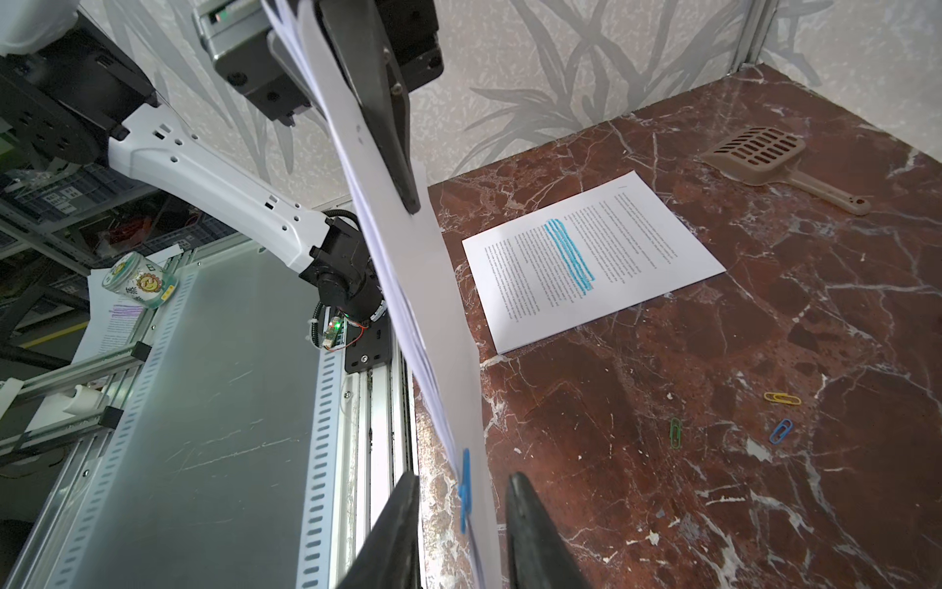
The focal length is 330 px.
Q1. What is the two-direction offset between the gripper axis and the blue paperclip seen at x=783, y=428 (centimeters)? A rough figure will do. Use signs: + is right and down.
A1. [30, 15]

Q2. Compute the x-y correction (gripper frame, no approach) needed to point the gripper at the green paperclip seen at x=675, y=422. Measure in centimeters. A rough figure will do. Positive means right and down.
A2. [22, 17]

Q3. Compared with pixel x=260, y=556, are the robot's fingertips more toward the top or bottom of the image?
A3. top

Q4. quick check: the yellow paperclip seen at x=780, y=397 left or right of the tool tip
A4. right

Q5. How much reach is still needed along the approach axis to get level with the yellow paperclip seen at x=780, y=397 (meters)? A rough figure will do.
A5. 0.19

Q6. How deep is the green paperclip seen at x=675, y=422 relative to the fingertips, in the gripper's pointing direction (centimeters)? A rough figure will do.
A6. 19

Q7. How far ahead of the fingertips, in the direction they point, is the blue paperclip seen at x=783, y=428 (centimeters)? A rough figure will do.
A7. 17

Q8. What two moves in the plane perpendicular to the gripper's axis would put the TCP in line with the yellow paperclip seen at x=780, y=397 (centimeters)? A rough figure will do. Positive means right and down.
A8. [31, 14]

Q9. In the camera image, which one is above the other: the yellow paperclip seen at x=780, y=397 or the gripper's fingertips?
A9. the yellow paperclip seen at x=780, y=397

